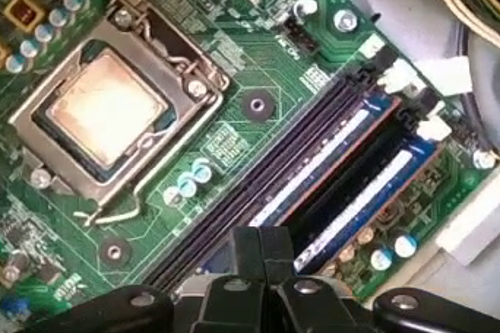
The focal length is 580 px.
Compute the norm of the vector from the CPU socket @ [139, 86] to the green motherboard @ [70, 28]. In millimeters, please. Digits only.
32
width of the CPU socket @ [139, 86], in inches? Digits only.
3
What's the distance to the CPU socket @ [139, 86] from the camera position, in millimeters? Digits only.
202
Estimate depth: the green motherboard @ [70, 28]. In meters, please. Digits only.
0.20
